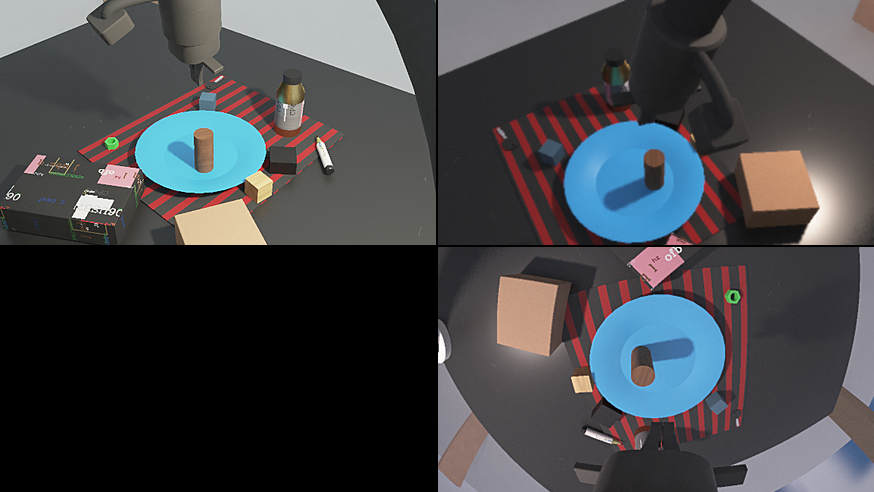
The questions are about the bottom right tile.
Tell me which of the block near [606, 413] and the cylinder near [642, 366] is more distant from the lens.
The block
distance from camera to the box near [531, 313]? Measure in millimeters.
Roughly 196mm
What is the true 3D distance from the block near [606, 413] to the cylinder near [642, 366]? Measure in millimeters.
Roughly 133mm
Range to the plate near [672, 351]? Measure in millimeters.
Roughly 291mm
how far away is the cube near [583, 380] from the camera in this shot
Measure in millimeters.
Roughly 270mm
